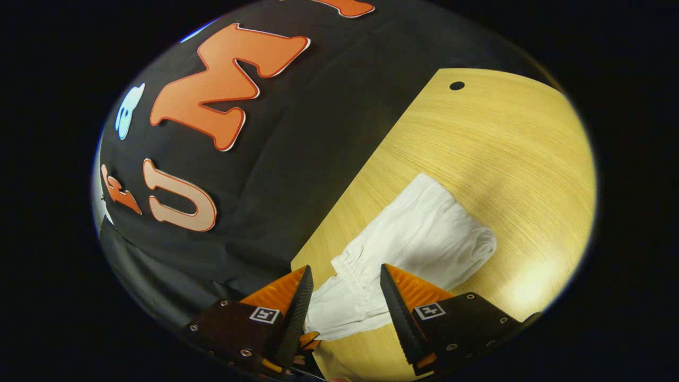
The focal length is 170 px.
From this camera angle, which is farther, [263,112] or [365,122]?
[365,122]

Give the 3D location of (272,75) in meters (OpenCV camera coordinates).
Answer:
(-0.148, -0.293, 0.255)

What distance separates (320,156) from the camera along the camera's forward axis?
45.3 centimetres

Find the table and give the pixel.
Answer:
[504,137]

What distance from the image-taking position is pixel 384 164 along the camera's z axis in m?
0.471

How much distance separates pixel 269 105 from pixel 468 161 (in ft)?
1.438

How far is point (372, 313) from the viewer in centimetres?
26.7

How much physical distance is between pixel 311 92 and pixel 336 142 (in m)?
0.172

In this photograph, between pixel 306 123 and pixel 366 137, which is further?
pixel 366 137

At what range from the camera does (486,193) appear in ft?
0.681

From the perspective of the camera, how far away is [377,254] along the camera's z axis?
339 mm

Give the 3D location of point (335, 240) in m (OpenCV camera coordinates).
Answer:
(-0.017, 0.158, 0.511)

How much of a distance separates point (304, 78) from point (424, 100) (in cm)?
38.6

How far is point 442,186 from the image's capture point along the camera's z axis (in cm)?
28.2

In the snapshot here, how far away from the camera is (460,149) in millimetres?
277

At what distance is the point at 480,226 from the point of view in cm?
18.2

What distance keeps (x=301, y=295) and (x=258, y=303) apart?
3.0 cm

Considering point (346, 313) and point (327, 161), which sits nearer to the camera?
point (346, 313)
